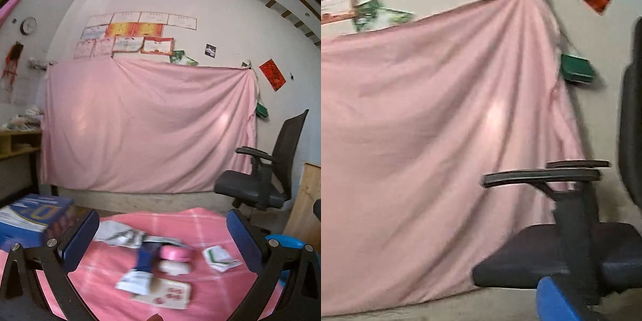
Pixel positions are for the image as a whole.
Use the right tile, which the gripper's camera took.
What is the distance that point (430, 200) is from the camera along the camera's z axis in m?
1.162

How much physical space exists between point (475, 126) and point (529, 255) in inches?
23.49

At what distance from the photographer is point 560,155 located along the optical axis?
4.115 ft

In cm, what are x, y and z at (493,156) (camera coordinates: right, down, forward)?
(4.5, -1.6, 120.2)

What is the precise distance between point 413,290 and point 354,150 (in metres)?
0.565

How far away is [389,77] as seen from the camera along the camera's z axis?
1.174 metres

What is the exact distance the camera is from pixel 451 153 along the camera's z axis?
119.2 cm

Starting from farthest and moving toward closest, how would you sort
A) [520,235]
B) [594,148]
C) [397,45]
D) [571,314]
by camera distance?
[594,148]
[397,45]
[520,235]
[571,314]

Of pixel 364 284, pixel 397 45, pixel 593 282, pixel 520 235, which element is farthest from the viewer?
pixel 397 45

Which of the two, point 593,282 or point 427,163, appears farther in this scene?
point 427,163

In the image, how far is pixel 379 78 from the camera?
3.830ft

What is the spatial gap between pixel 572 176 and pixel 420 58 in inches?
33.33

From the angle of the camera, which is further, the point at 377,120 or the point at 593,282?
the point at 377,120

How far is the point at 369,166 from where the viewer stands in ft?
3.726

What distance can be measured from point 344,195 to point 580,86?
105.4cm

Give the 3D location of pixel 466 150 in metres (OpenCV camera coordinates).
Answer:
(-0.054, -0.037, 1.199)

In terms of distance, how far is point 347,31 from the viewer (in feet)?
3.888

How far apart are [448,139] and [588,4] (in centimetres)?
97.7

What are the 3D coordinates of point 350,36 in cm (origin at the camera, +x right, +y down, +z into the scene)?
(-49.4, -50.8, 117.2)

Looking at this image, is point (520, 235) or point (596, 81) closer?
point (520, 235)

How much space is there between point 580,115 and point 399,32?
797 millimetres

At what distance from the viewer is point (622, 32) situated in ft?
4.687

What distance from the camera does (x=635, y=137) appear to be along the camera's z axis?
58.5cm
